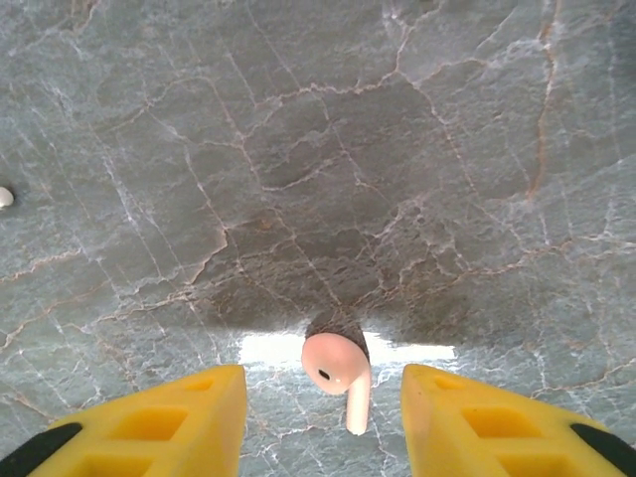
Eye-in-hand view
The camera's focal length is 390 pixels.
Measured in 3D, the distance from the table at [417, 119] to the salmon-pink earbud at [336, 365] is 0.06 m.
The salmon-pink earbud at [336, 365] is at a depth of 0.10 m.
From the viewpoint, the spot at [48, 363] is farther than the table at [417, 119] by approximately 0.03 m.
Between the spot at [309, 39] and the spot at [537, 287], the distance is 0.08 m.
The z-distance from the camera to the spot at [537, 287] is 0.10 m.
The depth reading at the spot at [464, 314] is 0.10 m.
